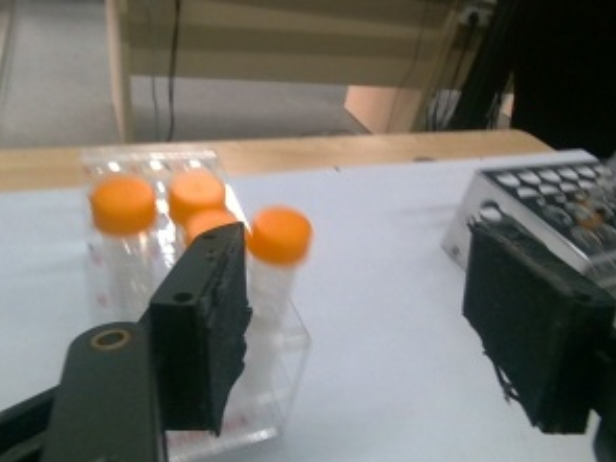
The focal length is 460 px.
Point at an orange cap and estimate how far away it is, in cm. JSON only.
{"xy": [278, 241], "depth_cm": 14.9}
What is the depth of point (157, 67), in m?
1.39
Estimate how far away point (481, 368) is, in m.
0.28
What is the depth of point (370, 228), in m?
0.38
